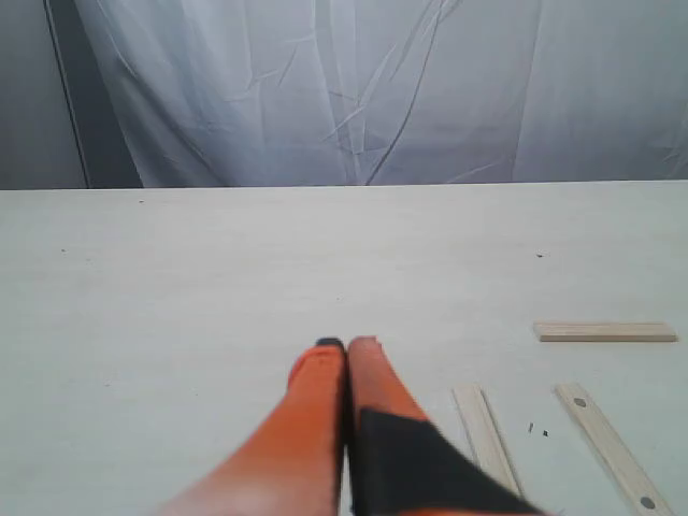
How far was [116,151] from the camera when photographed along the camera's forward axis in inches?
39.35

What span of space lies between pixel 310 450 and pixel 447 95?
782 mm

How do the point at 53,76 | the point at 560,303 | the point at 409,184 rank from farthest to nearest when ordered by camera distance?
1. the point at 53,76
2. the point at 409,184
3. the point at 560,303

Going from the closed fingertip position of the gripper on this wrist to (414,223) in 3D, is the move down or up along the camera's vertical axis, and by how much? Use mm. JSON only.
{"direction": "up", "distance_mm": 45}

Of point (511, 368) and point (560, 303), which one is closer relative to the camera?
point (511, 368)

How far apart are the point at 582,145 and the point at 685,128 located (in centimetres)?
16.2

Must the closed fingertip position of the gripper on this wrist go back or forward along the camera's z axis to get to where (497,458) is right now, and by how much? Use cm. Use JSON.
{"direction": "forward", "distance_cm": 20.9}

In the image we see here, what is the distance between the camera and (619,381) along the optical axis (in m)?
0.390

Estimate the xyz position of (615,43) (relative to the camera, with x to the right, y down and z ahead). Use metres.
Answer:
(0.392, -0.274, 0.767)

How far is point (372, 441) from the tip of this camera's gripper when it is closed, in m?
0.043

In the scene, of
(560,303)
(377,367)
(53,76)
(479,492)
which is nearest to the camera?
(479,492)

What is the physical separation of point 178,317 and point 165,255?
0.365 ft

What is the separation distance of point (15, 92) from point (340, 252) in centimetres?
71.5

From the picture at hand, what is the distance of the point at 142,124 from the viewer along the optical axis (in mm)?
921

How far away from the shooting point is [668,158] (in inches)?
34.10

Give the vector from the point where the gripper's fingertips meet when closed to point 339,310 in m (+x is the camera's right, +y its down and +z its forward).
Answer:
(-0.004, 0.035, 0.344)

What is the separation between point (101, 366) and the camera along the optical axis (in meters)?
0.400

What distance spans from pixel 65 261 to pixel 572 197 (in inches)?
23.65

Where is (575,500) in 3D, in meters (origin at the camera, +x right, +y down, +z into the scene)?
(0.133, 0.152, 0.305)

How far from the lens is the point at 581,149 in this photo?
84.9cm

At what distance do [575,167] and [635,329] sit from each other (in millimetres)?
490

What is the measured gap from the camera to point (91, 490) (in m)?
0.308

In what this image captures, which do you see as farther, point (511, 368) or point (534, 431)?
point (511, 368)

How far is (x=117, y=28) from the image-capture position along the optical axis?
0.804m

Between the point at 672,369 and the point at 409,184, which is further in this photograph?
the point at 409,184

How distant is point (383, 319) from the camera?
1.481 ft

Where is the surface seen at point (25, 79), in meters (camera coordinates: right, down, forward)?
(-0.549, -0.269, 0.927)
